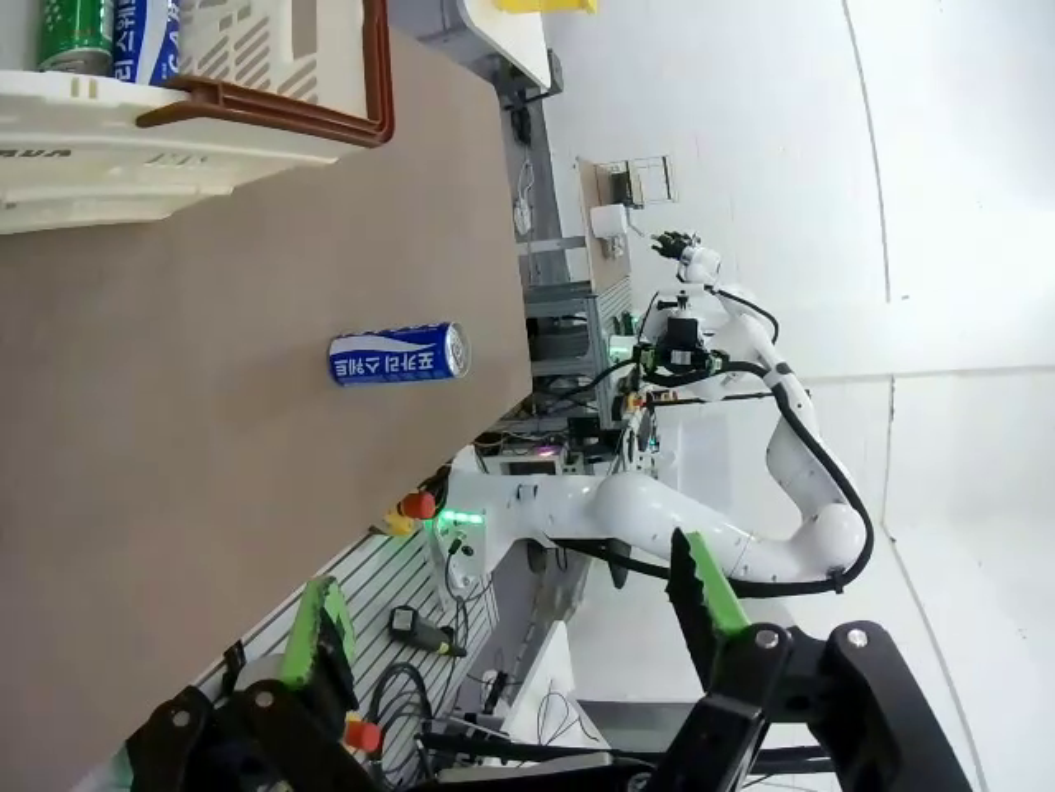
Q: Teleop here, how wide is the blue can @ <419, 353> so I can set the jaws? (in meters)
A: 0.049 m
Q: Sanity check: how long is the blue can @ <419, 353> really? (in meters)
A: 0.137 m
